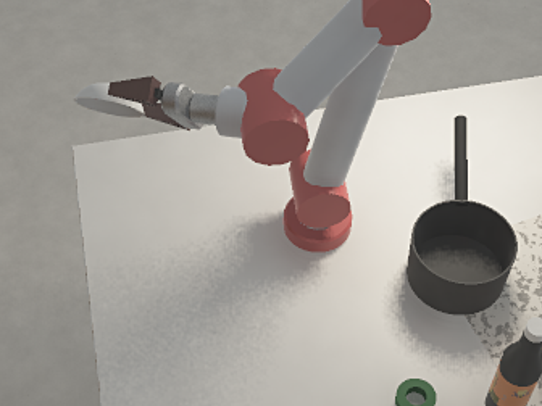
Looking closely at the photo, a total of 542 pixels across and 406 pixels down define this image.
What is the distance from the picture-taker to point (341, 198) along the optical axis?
1.560 meters

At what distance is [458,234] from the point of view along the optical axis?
1670mm

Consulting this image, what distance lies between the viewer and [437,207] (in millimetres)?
1604

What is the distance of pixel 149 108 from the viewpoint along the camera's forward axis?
1.443 meters

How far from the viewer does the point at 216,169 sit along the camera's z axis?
1.774 m

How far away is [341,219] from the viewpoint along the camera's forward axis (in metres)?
1.604

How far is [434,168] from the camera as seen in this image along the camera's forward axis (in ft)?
5.822

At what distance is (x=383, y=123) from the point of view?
1.845m

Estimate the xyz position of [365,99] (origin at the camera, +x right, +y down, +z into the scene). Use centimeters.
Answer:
(13.7, -15.0, 140.8)

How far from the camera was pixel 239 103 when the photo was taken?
131.4 centimetres
